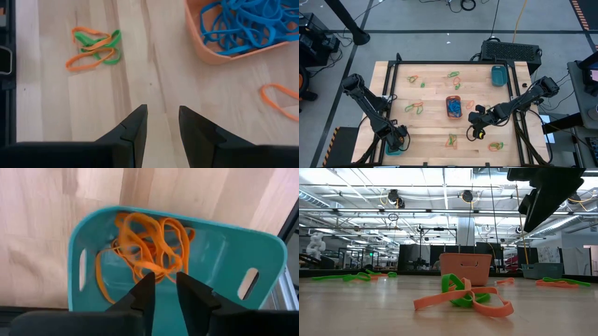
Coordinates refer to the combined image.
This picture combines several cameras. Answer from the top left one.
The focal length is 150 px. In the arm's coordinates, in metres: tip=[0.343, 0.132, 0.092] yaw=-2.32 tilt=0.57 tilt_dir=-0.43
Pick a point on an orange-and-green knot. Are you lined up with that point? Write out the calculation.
Orange-and-green knot: at (92, 46)
Spot straight below the gripper: (172, 111)
Gap right in the picture: about -0.114 m
Gap up in the picture: about 0.093 m
Picture right, in the arm's axes = (cos(yaw), sin(yaw)) = (cos(-2.32), sin(-2.32)) = (-0.681, -0.732)
Picture up, in the arm's axes = (-sin(yaw), cos(yaw)) = (0.732, -0.681)
Move = gap right * picture right + gap up * picture up = -0.114 * (-0.681, -0.732) + 0.093 * (0.732, -0.681) = (0.146, 0.020) m
Target = tip + move = (0.343, 0.132) + (0.146, 0.020) = (0.489, 0.152) m
Distance to move = sqrt(0.146^2 + 0.020^2) = 0.147 m
Lined up (within 0.02 m)? 0.147 >= 0.02, so no
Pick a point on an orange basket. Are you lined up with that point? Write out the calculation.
Orange basket: at (206, 49)
Spot straight below the gripper: (172, 111)
Gap right in the picture: about 0.038 m
Gap up in the picture: about 0.060 m
Picture right, in the arm's axes = (cos(yaw), sin(yaw)) = (cos(-2.32), sin(-2.32)) = (-0.681, -0.732)
Picture up, in the arm's axes = (-sin(yaw), cos(yaw)) = (0.732, -0.681)
Move = gap right * picture right + gap up * picture up = 0.038 * (-0.681, -0.732) + 0.060 * (0.732, -0.681) = (0.018, -0.069) m
Target = tip + move = (0.343, 0.132) + (0.018, -0.069) = (0.361, 0.063) m
Distance to move = sqrt(0.018^2 + (-0.069)^2) = 0.071 m
Lined up (within 0.02 m)? 0.071 >= 0.02, so no
